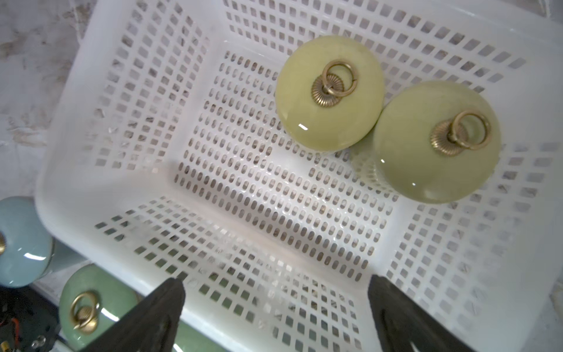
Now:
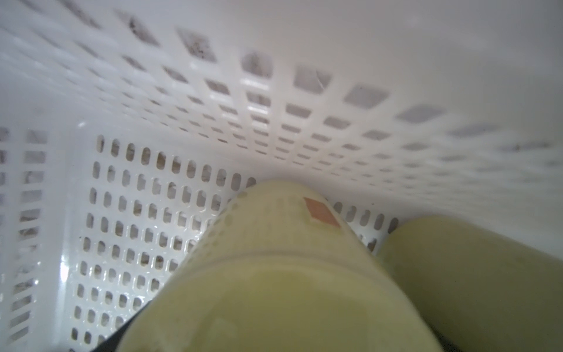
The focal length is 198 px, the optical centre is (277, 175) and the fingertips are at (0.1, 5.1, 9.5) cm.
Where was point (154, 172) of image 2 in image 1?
[250, 71]
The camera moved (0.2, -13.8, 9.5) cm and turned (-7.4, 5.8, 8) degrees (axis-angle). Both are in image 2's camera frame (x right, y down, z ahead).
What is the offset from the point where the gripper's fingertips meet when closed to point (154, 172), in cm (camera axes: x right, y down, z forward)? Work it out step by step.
Match in image 1: (250, 71)
Lens distortion: small, but non-square pixels can throw off triangulation
Estimated depth ≈ 12.3 cm
Right of the camera = (x - centre x) * depth / focal length = (154 - 277) * 12.3 / 198 = -7.6 cm
Down from the camera = (y - centre y) * depth / focal length = (172 - 175) * 12.3 / 198 = -0.2 cm
From the fingertips = (right, down, depth) - fingertips = (-7.6, -0.2, 12.3) - (0.1, 5.1, 9.5) = (-7.7, -5.3, 2.8) cm
Is that point where the fingertips would close? no
